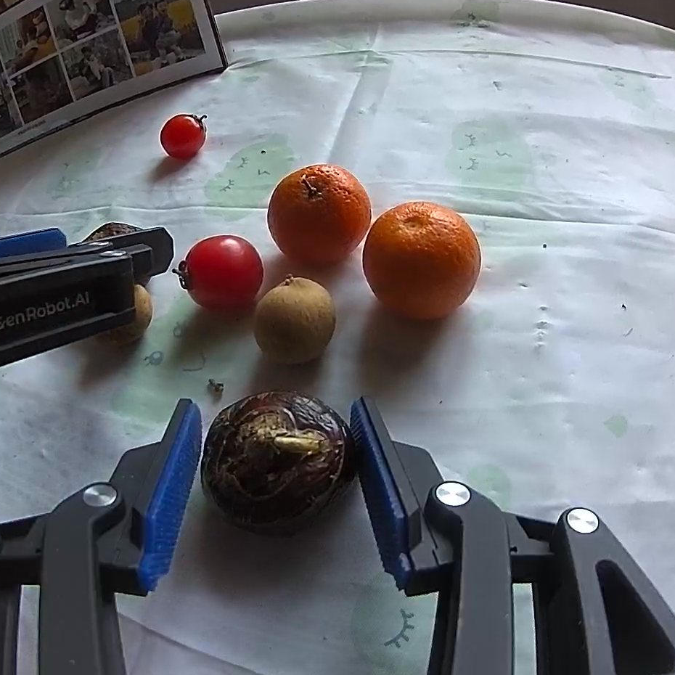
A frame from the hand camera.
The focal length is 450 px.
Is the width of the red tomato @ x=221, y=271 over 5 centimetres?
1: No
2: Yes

1

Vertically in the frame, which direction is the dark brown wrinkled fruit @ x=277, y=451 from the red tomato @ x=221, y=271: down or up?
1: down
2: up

1

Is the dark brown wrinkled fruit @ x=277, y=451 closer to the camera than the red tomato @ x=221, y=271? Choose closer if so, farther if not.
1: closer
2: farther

1

